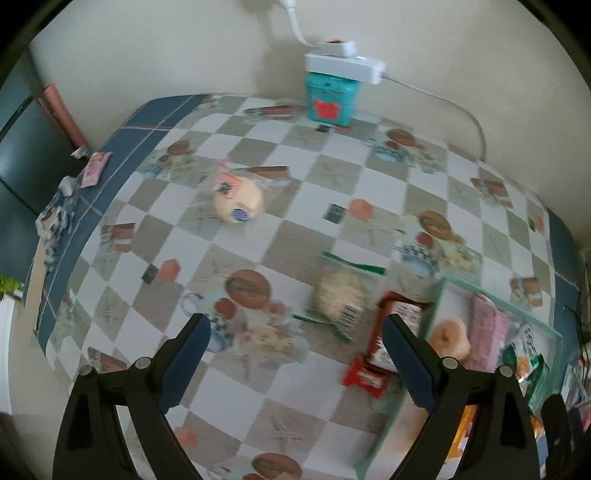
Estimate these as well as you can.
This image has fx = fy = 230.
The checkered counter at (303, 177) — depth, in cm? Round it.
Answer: Estimated at 29 cm.
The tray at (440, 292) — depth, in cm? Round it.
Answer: Estimated at 19 cm.
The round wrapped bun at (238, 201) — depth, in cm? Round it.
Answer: Estimated at 23 cm.
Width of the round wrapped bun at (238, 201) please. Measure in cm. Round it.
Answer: Somewhere near 6 cm.
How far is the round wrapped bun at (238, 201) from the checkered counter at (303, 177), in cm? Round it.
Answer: Just about 10 cm.
